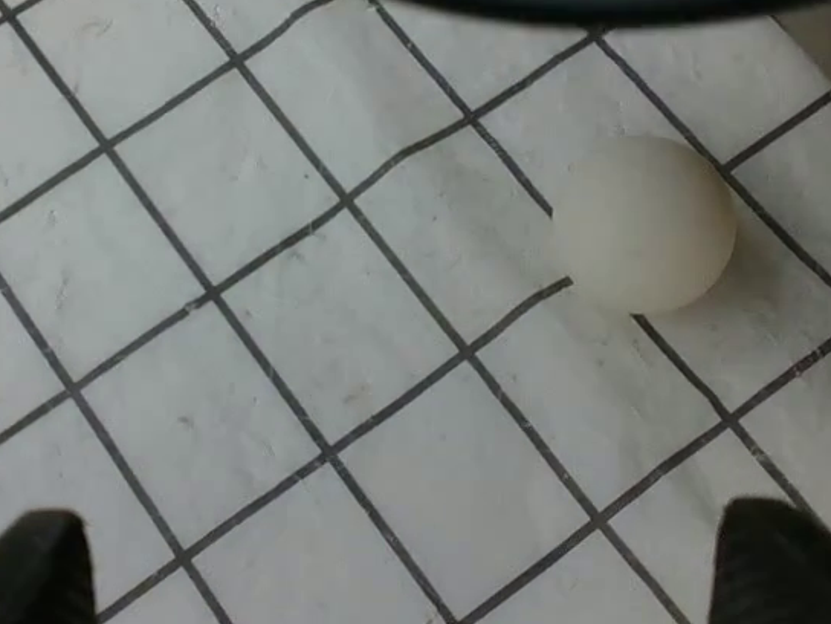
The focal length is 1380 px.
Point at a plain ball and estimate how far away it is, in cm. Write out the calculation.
Position in the image: (646, 217)
Endpoints: (612, 309), (678, 143)
Apparent size = √((678 − 612)² + (309 − 143)²) = 179 px
True size ≈ 4.0 cm
Depth = focal length × true size ÷ apparent size = 1380 × 4.0 ÷ 179 = 30.8 cm
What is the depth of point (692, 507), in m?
0.30
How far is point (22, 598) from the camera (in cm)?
9.8
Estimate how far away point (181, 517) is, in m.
0.31
